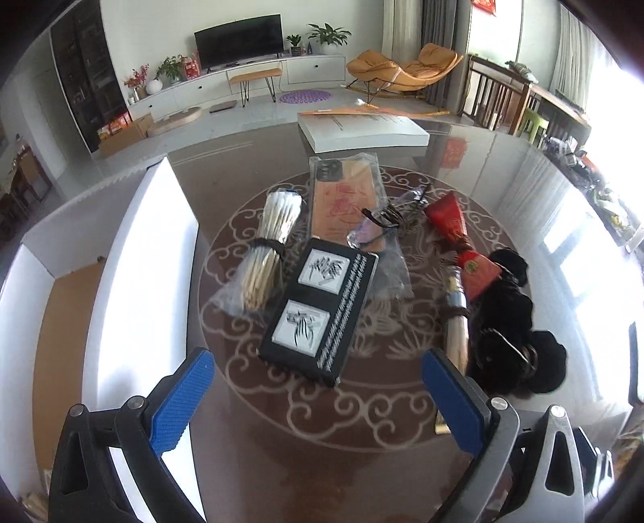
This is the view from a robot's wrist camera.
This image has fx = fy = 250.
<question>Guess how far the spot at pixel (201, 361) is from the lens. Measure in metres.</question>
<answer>0.097 metres</answer>
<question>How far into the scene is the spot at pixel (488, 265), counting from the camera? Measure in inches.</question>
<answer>7.5 inches</answer>
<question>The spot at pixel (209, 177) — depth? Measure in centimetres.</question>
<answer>33.1 centimetres</answer>
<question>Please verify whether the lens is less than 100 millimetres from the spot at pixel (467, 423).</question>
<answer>Yes</answer>
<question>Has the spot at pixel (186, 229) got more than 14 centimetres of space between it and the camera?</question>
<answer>Yes</answer>
